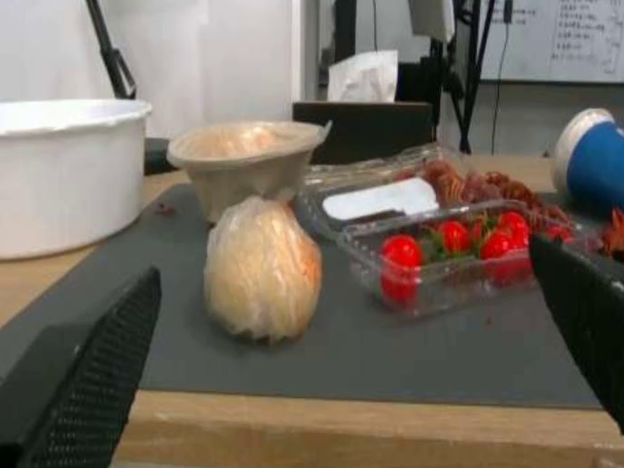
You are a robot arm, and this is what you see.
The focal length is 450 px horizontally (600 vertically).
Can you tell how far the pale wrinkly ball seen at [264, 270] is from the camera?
26.6 cm
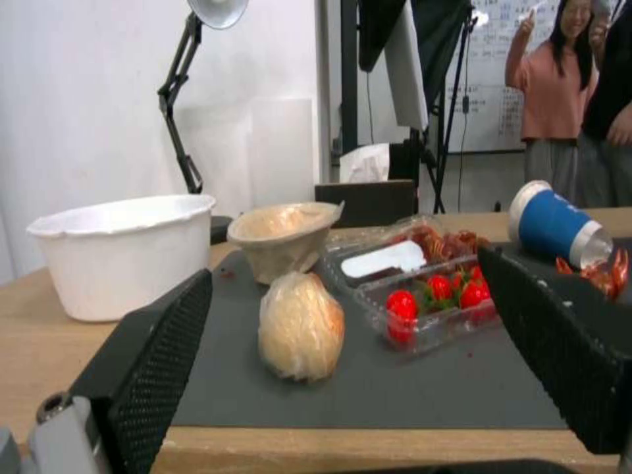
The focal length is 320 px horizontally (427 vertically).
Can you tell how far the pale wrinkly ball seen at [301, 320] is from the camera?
26.4 cm
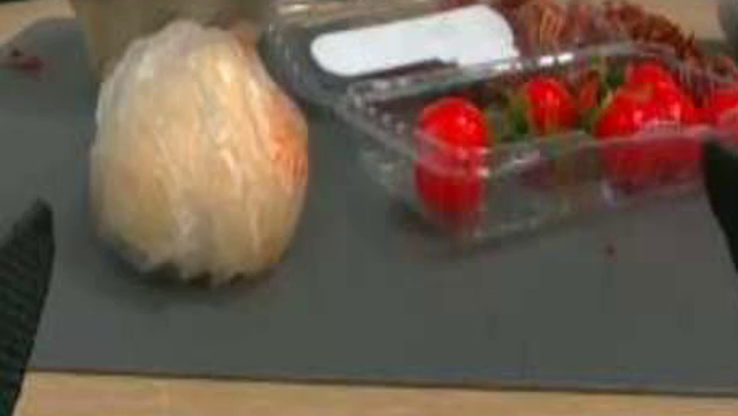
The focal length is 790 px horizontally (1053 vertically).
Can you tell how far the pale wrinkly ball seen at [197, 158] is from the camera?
25.3 cm
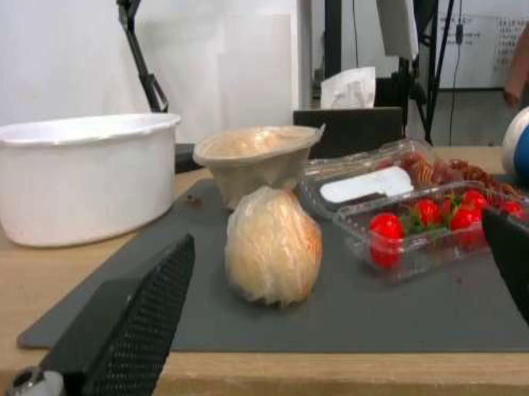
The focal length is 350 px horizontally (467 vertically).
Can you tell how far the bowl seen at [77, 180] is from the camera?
35.1 cm
